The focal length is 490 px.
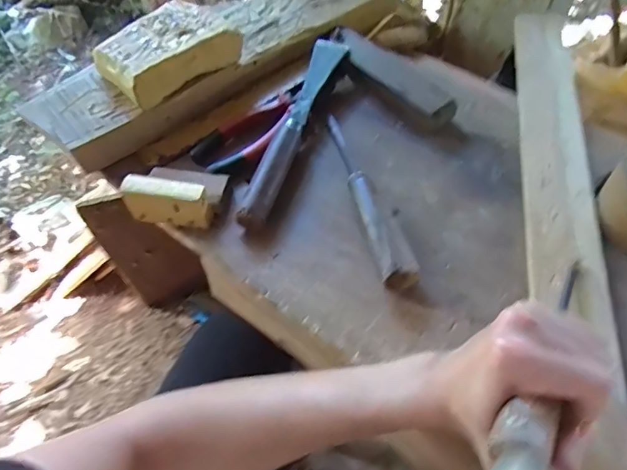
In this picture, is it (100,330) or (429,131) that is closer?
(429,131)

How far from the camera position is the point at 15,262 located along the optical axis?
2.17m

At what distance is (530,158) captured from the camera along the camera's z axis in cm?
49.9

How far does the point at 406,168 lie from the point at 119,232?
2.260 feet

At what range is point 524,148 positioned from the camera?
50.8 cm

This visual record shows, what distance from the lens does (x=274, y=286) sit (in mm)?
443

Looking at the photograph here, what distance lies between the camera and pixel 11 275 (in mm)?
2120

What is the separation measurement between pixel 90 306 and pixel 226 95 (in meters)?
1.11

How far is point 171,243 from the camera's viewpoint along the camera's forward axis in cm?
105.9

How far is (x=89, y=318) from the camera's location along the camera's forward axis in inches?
56.19

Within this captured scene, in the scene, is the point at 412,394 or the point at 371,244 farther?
the point at 371,244

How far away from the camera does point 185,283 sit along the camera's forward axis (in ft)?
4.12

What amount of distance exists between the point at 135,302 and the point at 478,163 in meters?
1.13

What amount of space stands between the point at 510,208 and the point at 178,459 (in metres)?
0.36

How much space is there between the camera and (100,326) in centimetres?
138.1

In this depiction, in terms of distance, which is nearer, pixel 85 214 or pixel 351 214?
pixel 351 214

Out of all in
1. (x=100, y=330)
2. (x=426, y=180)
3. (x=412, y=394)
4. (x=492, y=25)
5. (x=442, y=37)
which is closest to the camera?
(x=412, y=394)

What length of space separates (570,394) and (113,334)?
1274 mm

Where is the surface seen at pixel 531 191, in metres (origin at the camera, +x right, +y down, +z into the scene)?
(0.213, -0.042, 0.474)

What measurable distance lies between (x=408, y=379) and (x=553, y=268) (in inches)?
7.12

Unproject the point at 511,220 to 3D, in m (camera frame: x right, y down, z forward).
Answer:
(0.188, -0.013, 0.459)

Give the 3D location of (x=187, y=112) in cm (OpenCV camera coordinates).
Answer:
(-14.2, -13.8, 55.5)

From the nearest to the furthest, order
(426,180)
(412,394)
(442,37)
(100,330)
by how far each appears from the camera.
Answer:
1. (412,394)
2. (426,180)
3. (442,37)
4. (100,330)
